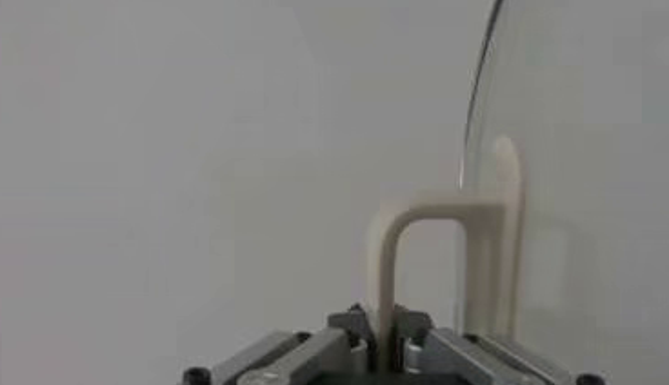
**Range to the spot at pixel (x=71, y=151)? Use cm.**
approx. 62.9 centimeters

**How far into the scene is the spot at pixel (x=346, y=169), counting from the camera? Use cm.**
approx. 59.9 centimeters

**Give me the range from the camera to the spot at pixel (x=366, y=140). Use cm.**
approx. 59.1 centimeters

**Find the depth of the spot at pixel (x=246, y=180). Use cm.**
approx. 61.4 centimeters

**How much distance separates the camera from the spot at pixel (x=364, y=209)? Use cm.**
approx. 60.5 centimeters

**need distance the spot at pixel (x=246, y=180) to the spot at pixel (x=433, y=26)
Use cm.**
approx. 24.1 centimeters

